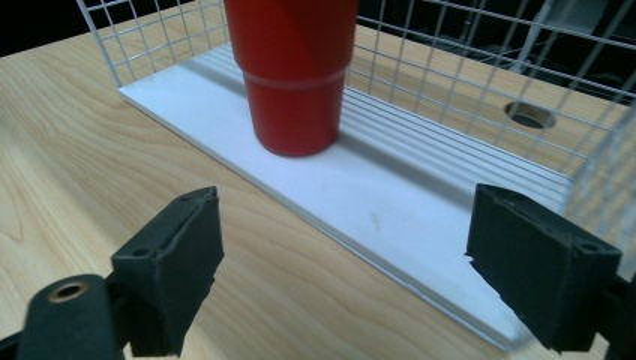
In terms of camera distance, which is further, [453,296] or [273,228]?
[273,228]

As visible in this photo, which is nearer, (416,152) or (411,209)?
(411,209)

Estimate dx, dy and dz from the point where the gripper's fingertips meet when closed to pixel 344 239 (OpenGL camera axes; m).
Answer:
(0.009, -0.033, -0.106)

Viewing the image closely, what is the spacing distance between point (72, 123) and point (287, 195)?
23.6 cm

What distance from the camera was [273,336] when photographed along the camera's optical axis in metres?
0.181

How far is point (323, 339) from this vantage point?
0.593 ft

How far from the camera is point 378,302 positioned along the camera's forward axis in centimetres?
19.6

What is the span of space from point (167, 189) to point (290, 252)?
0.114 m

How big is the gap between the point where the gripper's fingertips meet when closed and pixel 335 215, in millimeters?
113

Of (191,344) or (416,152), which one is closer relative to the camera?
(191,344)

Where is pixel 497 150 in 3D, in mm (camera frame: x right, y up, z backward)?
(152, 24, -274)

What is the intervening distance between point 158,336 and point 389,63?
0.401 metres

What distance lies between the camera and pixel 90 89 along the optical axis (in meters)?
0.355

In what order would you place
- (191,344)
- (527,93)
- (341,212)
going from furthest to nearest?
1. (527,93)
2. (341,212)
3. (191,344)

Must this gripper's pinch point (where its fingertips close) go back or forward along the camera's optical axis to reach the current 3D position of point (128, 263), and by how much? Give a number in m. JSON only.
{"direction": "back", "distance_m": 0.052}

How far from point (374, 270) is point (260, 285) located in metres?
0.073

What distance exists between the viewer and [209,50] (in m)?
0.401

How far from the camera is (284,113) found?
238 mm

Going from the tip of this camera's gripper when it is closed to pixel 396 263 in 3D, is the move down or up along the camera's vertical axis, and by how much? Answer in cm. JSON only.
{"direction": "down", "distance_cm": 4.5}

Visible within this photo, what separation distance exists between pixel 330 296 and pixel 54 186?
0.763 ft

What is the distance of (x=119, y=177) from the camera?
264mm

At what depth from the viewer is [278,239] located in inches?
8.87

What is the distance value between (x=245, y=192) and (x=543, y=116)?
30.6cm

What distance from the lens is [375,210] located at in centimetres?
22.7

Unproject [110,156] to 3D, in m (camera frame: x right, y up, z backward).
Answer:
(-0.180, 0.020, -0.281)

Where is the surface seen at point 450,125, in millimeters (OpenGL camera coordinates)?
(129, 53, -315)

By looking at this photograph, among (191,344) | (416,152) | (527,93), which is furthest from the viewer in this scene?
(527,93)
